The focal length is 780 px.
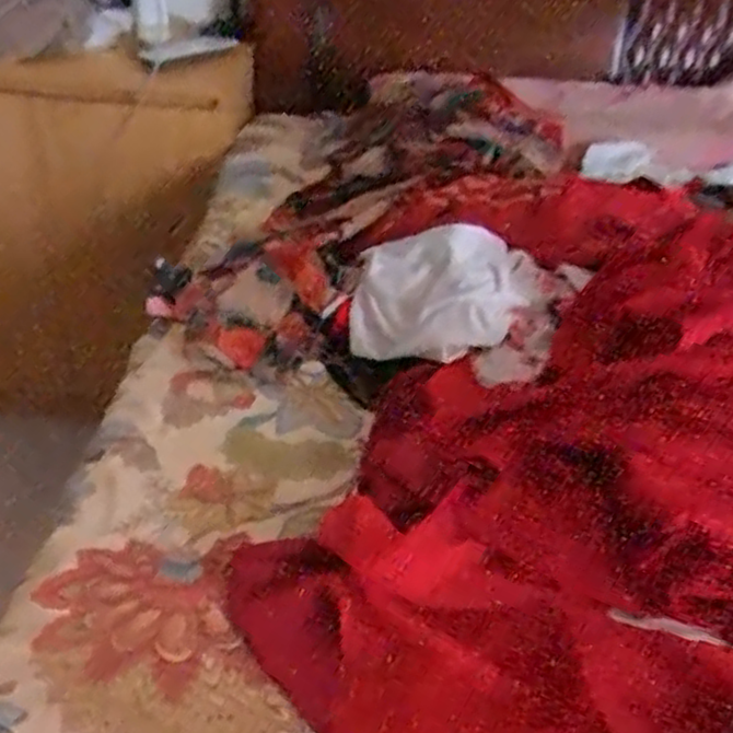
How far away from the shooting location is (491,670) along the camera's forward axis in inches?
18.47

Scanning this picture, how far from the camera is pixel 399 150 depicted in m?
1.084

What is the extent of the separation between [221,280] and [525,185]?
0.355 m

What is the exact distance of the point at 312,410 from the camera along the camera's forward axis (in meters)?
0.706

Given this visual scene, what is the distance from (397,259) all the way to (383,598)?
0.368 metres

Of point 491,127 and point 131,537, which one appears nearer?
point 131,537

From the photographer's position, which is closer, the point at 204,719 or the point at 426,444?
the point at 204,719

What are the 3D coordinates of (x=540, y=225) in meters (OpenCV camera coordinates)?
(0.194, -0.156, 0.873)

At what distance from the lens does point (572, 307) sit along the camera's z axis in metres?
0.710

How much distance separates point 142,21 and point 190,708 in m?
1.182

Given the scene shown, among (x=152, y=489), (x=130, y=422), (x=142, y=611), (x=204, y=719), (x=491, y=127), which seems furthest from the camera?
(x=491, y=127)

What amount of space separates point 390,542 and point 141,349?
0.351m

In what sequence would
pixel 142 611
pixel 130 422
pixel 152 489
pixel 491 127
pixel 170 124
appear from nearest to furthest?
pixel 142 611 < pixel 152 489 < pixel 130 422 < pixel 491 127 < pixel 170 124

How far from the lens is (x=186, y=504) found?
1.980 feet

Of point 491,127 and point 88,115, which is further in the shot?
point 88,115

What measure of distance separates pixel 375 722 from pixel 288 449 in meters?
0.254

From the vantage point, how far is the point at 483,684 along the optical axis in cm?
46.3

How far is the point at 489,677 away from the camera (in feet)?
1.528

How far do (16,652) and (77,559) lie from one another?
7.2 cm

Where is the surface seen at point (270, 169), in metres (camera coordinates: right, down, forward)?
(-0.150, -0.309, 1.227)

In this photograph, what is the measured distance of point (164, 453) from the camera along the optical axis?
0.648 metres

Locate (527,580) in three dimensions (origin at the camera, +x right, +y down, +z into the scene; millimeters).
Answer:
(105, 140, 512)

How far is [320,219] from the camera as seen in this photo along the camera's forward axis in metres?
0.952
